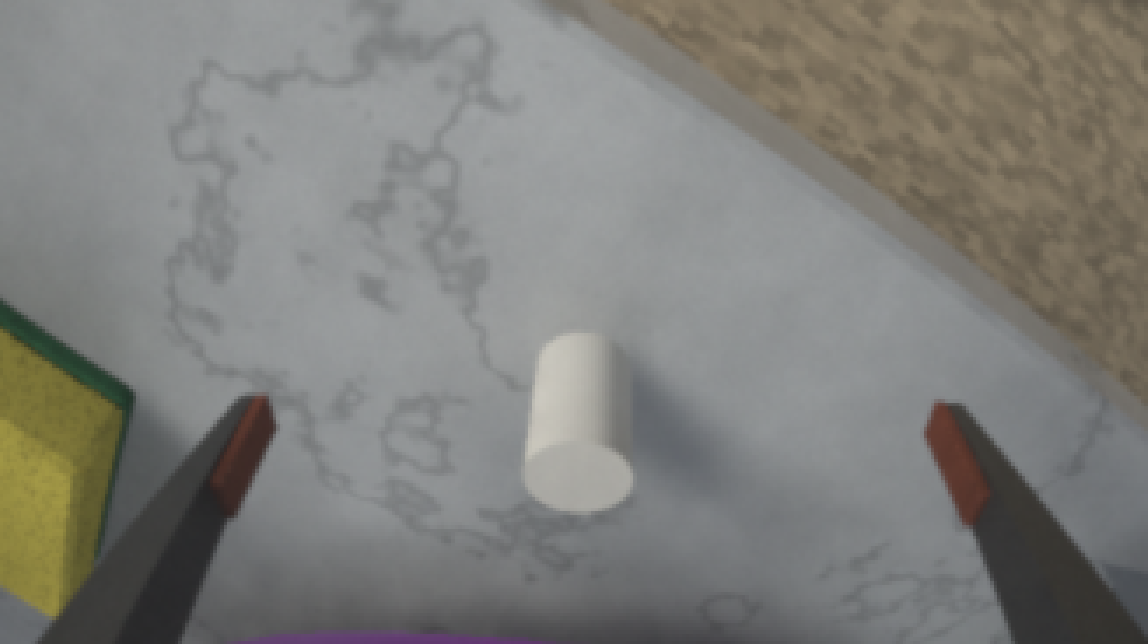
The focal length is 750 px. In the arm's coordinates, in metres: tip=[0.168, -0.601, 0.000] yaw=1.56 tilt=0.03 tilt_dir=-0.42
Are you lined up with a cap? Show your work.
Cap: at (582, 425)
Where the gripper would land: (604, 296)
Offset right in the image ≈ -0.003 m
Offset up in the image ≈ -0.007 m
Image right, in the arm's axes = (cos(yaw), sin(yaw)) = (cos(1.56), sin(1.56)) = (0.011, 1.000)
Image up, in the arm's axes = (-sin(yaw), cos(yaw)) = (-1.000, 0.011)
Move = offset right × image right + offset up × image up = -0.003 × (0.011, 1.000) + (-0.007) × (-1.000, 0.011) = (0.007, -0.003) m
Goal = tip + move = (0.168, -0.601) + (0.007, -0.003) = (0.175, -0.604) m
Distance to move = √(0.007² + (-0.003)²) = 0.008 m
Lined up (within 0.02 m)? 0.008 < 0.02, so yes
